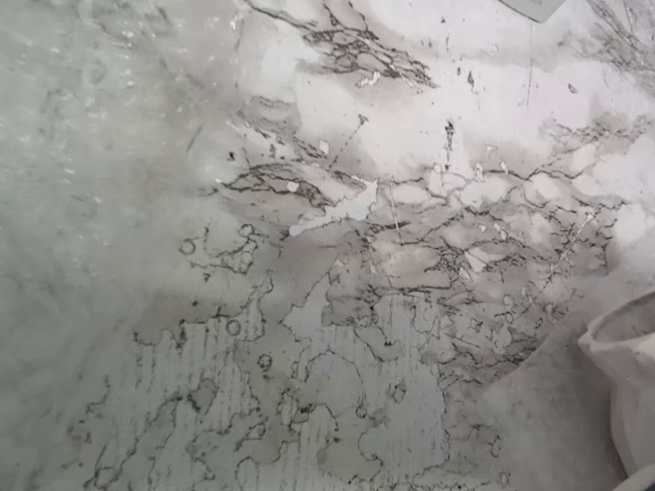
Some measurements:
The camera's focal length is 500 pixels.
Checking: how far is the surface at (550,271) from my camera right now?
25.0 cm from the camera.

Check which of the surface at (435,135) and the surface at (30,382) is farther from the camera.
That's the surface at (435,135).

Which sits in front relative to the camera, the surface at (49,329) or the surface at (242,7)?
The nearer one is the surface at (49,329).

